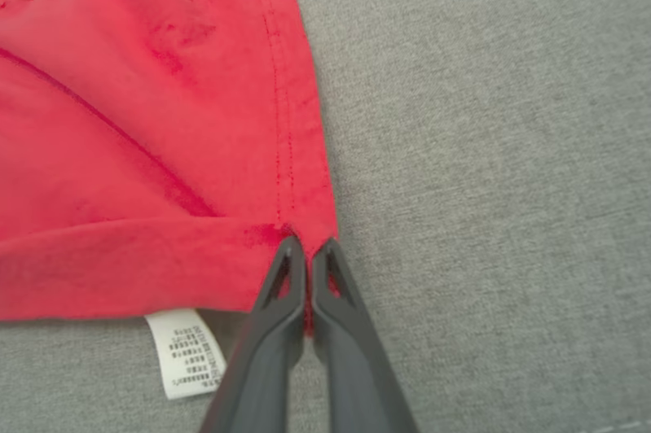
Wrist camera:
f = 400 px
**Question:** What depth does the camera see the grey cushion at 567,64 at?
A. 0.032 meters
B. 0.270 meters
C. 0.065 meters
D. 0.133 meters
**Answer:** D

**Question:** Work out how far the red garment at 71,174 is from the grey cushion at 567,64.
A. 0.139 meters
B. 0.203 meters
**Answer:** B

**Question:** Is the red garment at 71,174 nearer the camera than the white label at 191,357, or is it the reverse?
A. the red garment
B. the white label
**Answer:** B

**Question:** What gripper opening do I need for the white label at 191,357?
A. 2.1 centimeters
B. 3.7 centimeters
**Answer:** A

